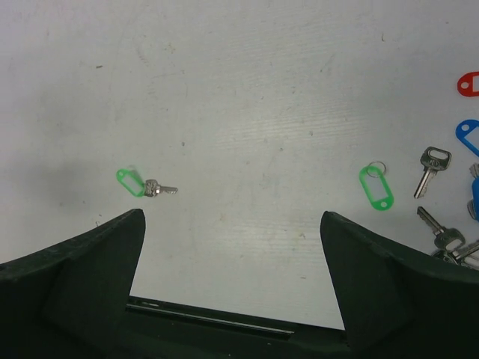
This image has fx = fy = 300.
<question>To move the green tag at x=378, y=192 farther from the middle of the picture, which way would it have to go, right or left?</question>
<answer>right</answer>
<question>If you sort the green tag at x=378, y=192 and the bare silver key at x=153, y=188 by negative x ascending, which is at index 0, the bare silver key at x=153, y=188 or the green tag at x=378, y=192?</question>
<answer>the green tag</answer>
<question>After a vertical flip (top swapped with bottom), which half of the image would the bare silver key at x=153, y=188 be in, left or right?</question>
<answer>left</answer>
